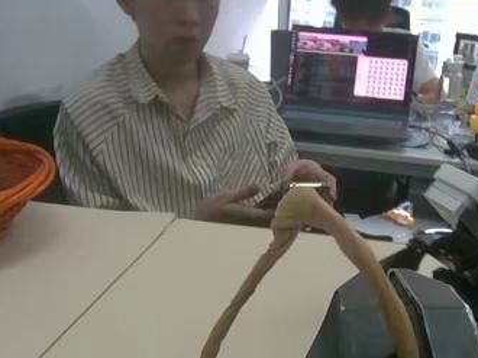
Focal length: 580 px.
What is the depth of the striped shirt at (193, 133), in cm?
96.7
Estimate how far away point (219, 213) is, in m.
0.963
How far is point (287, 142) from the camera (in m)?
1.056
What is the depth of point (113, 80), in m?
0.895
